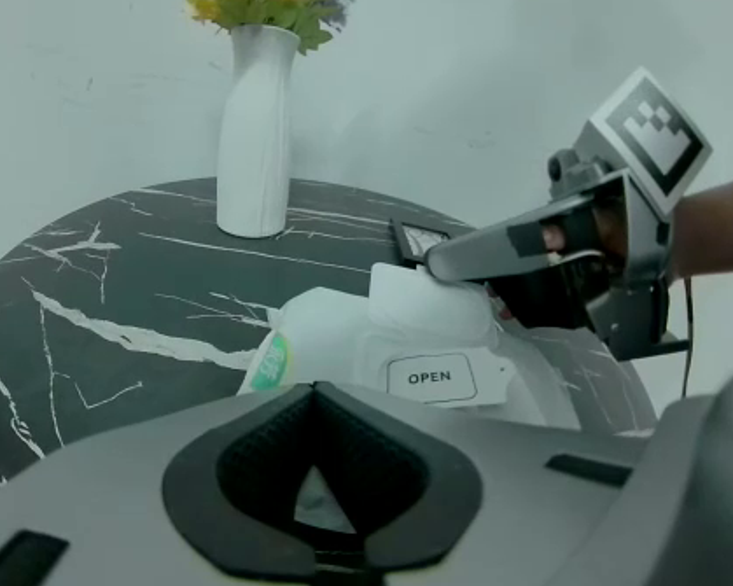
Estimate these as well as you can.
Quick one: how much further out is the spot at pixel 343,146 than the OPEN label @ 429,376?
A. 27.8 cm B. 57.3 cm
B
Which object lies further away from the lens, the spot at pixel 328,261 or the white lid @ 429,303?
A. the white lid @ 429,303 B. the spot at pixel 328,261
B
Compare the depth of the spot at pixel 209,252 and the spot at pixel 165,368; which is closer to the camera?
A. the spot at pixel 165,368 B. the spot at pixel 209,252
A
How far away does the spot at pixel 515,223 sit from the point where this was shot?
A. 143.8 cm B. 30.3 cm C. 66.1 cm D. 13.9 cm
D
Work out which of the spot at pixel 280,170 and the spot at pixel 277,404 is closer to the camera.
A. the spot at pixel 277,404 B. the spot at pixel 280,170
A
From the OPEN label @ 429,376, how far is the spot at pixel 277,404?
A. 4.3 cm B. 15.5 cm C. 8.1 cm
C
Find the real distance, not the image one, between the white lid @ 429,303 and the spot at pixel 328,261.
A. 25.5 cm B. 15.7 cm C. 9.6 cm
B
